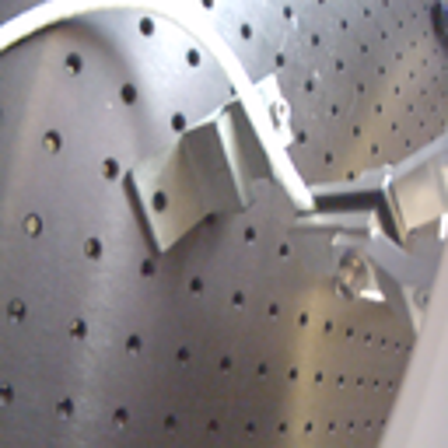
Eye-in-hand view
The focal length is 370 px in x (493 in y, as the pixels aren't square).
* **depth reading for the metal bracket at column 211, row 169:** 14.7cm
